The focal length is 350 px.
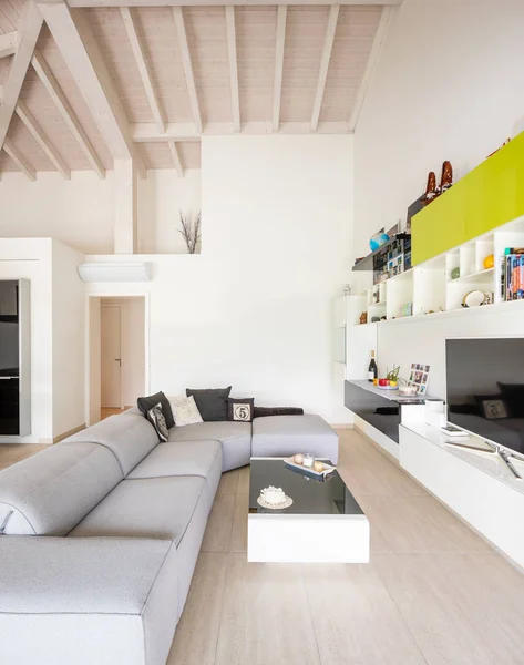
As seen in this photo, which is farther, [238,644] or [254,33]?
[254,33]

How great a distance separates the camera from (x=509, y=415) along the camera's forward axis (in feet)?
5.93

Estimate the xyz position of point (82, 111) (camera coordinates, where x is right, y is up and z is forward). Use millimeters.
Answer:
(-2506, 3086, 4852)

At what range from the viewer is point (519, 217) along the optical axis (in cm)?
158

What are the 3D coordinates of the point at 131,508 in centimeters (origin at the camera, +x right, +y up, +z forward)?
(-66, -89, 175)

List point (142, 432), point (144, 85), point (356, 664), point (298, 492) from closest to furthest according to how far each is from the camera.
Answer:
point (356, 664) < point (298, 492) < point (142, 432) < point (144, 85)

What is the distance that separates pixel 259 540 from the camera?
1790 millimetres

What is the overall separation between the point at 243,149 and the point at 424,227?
352 cm

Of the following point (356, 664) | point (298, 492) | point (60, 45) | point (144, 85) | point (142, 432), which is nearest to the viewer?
point (356, 664)

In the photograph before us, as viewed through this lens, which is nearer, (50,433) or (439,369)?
(439,369)

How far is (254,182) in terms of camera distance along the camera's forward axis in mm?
5074

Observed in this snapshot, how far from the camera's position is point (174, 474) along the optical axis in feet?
7.36

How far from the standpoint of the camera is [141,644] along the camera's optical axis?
1.01 metres

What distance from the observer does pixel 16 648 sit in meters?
1.01

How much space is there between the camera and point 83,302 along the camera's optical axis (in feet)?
16.4

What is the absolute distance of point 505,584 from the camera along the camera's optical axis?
5.82ft

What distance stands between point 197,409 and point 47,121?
468 centimetres

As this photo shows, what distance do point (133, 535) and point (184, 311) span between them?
3771 millimetres

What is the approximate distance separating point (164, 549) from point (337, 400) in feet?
13.1

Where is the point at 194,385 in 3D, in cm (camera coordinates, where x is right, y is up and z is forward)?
(-98, -76, 505)

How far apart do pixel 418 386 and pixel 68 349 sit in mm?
4211

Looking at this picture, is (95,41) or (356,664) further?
(95,41)

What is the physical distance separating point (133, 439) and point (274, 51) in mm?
4648
